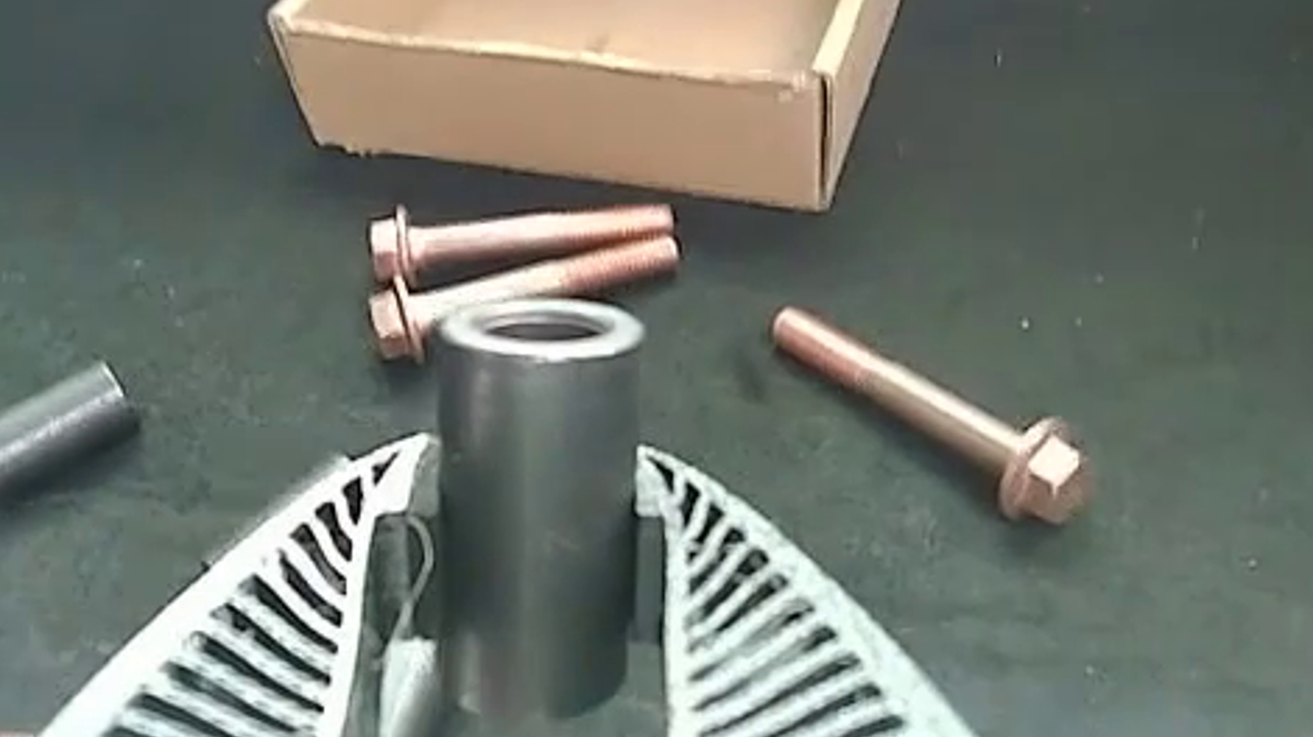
<question>How wide is the upright black sleeve, so I know how far to open the claw?</question>
<answer>19 millimeters</answer>
<question>How much does the upright black sleeve measure along its longest side?
a: 41 millimeters
b: 77 millimeters
c: 144 millimeters
d: 22 millimeters</question>
<answer>a</answer>
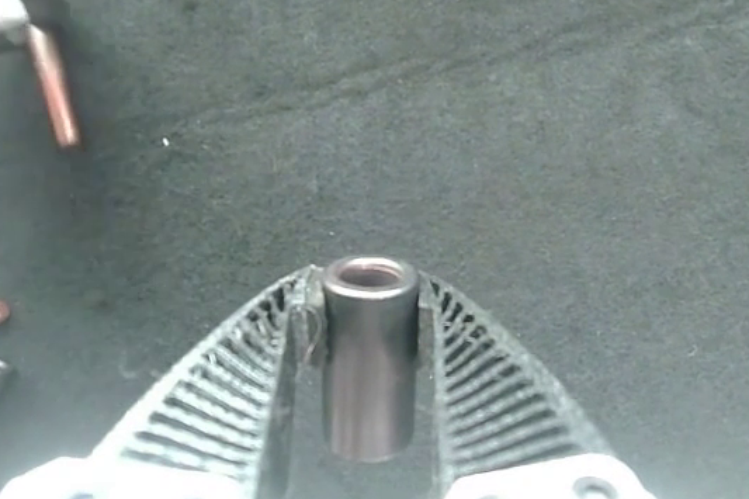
<question>How wide is the dark metal sleeve, so I know how far to open the claw?</question>
<answer>18 millimeters</answer>
<question>How much does the dark metal sleeve measure along its longest side?
a: 41 millimeters
b: 27 millimeters</question>
<answer>a</answer>
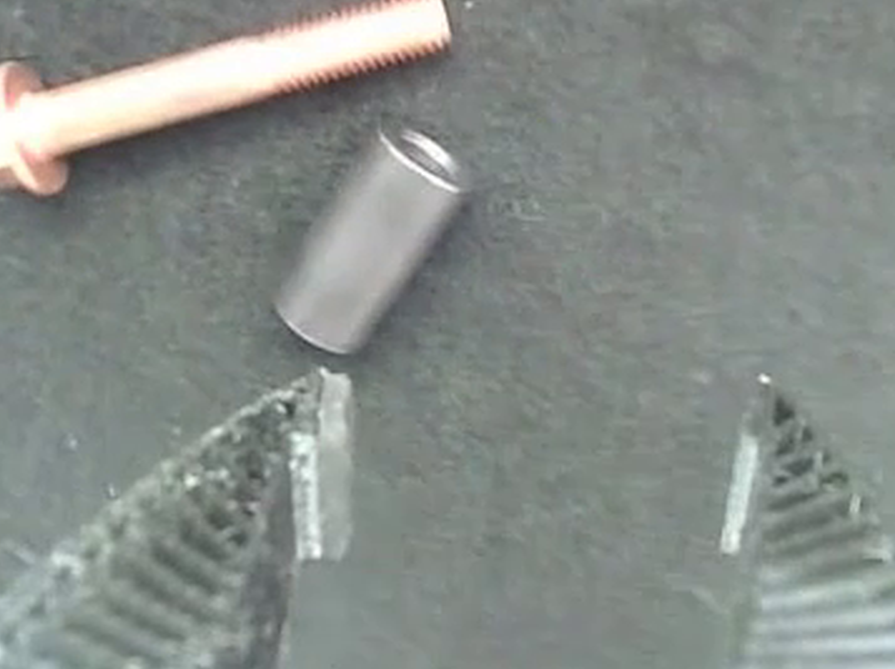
<question>How wide is the dark sleeve, so I know how far to open the claw?</question>
<answer>16 millimeters</answer>
<question>How much does the dark sleeve measure along its longest side?
a: 105 millimeters
b: 37 millimeters
c: 62 millimeters</question>
<answer>b</answer>
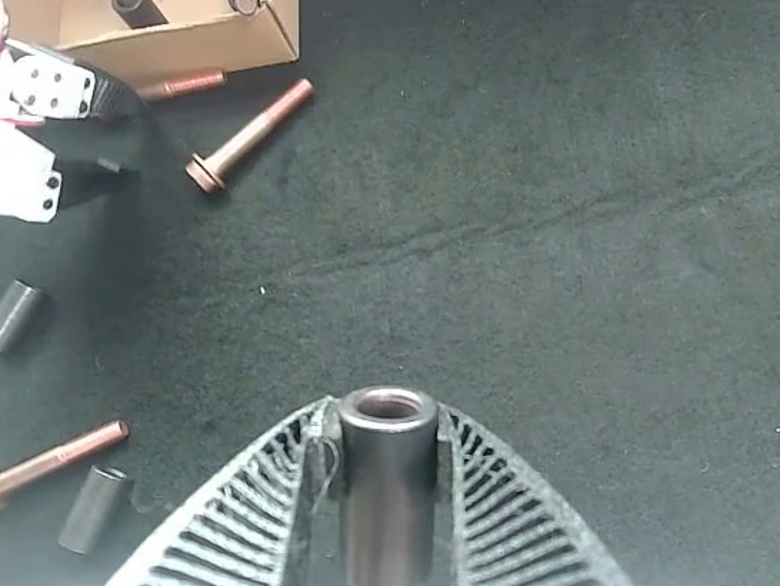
<question>How wide is the free sleeve located at (95, 508), so I know how far to open the claw?</question>
<answer>16 millimeters</answer>
